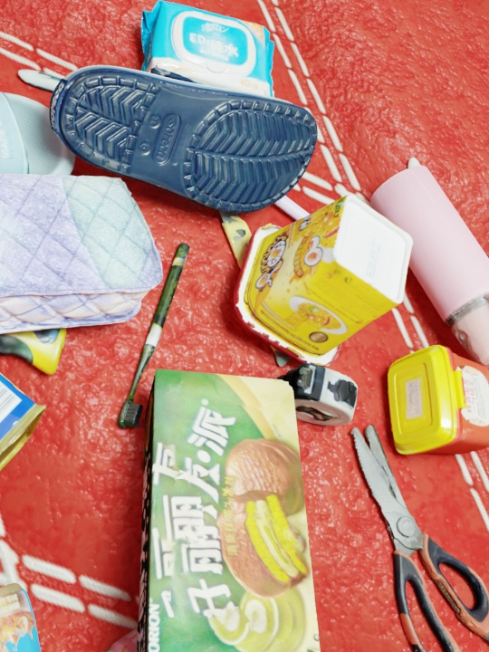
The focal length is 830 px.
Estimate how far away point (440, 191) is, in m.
0.847
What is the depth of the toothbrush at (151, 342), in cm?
72.0
